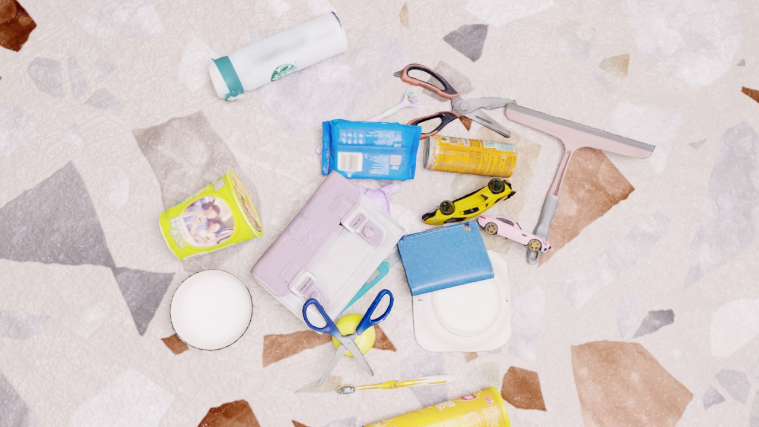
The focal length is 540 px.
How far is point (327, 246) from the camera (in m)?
0.750
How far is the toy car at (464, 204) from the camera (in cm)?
87.3
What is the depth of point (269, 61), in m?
0.838
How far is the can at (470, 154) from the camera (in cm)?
89.1
